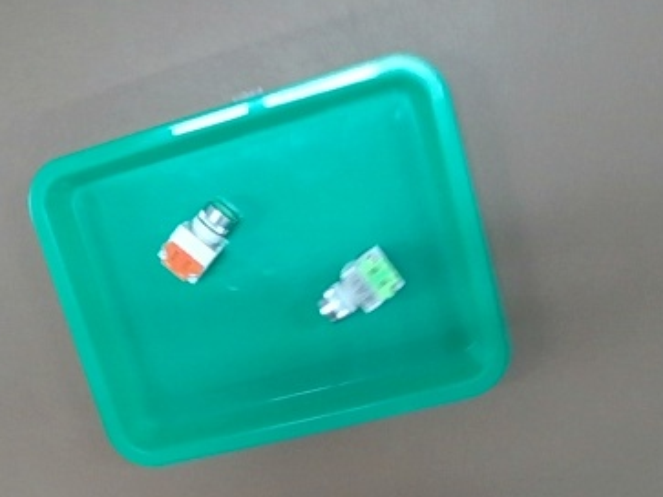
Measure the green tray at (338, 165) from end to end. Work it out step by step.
Physical size ≈ 33.0 cm
Edges: (74, 335), (475, 211)
Size in the image = sqrt((475 - 74)^2 + (335 - 211)^2) = 420 px
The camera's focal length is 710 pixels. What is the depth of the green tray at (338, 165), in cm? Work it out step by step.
Depth = focal length * physical size / size in the image = 710 * 33.0 / 420 = 55.8 cm
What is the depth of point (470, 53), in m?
0.519
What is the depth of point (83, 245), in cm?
58.2
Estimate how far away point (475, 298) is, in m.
0.532
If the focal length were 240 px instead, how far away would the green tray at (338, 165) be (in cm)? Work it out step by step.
Depth = focal length * physical size / size in the image = 240 * 33.0 / 420 = 18.9 cm
